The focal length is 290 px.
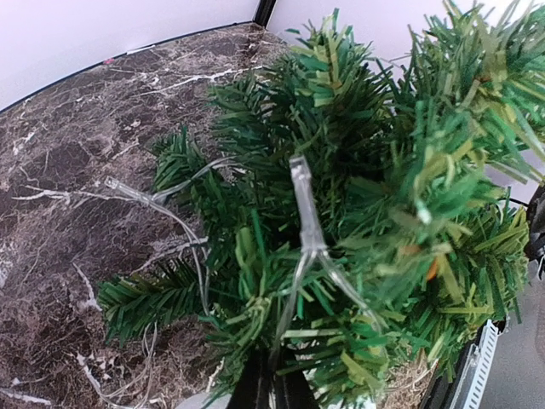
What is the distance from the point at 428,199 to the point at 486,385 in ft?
1.578

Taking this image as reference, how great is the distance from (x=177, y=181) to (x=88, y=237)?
0.643 ft

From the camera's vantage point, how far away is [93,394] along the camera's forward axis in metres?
0.195

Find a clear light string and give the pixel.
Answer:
[306,214]

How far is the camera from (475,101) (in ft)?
0.228

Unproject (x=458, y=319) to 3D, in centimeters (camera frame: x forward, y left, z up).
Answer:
(8.0, -6.7, -3.9)

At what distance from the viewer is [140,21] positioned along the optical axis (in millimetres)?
444

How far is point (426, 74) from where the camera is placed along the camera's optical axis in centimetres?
8.1

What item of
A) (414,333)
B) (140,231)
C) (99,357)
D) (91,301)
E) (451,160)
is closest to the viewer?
(451,160)

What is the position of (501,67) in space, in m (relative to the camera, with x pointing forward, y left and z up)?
(0.062, -0.072, 0.042)

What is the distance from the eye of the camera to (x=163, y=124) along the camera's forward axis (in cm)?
38.1

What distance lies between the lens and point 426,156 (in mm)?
70

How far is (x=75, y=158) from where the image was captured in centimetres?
31.0

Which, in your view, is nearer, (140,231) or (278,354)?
(278,354)

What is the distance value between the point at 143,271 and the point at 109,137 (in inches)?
7.46

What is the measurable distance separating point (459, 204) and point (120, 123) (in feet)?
1.319

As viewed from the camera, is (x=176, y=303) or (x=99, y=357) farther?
(x=99, y=357)

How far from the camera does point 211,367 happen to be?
24.5 cm
